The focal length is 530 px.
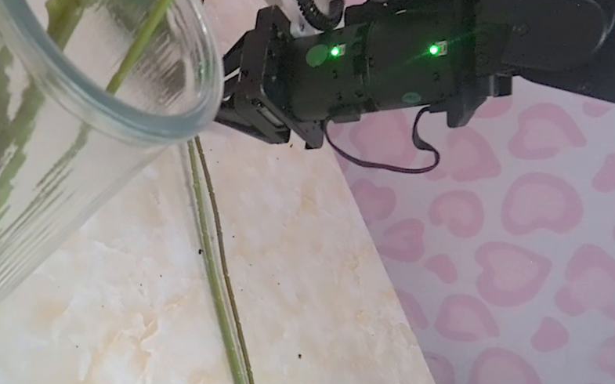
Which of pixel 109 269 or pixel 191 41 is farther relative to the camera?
pixel 109 269

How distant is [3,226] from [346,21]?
309mm

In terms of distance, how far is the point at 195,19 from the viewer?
144mm

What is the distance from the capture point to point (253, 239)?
498mm

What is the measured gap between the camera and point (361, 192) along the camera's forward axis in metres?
0.80

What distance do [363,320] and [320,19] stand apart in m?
0.32

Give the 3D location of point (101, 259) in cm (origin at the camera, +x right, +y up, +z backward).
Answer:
(-13.5, -4.1, -33.0)

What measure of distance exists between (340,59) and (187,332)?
0.20 m

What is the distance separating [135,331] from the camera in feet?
1.08

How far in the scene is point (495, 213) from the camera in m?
0.74

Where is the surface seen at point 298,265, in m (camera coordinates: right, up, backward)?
(-0.012, -0.068, -0.545)

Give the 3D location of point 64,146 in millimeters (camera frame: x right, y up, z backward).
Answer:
(-50, 10, -102)

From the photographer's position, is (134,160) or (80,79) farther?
(134,160)

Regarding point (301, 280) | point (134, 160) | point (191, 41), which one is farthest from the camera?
point (301, 280)

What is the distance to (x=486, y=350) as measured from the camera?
0.74m

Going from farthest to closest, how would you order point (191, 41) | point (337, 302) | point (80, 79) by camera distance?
point (337, 302) > point (191, 41) > point (80, 79)

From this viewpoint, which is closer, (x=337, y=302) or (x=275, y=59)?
(x=275, y=59)

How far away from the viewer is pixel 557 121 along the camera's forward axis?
712 mm

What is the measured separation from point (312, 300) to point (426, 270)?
265 mm

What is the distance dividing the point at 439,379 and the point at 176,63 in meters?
0.70

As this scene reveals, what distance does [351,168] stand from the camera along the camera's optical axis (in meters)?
0.81

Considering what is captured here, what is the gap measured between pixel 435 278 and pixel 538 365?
5.33 inches

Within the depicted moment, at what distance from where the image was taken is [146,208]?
15.40 inches
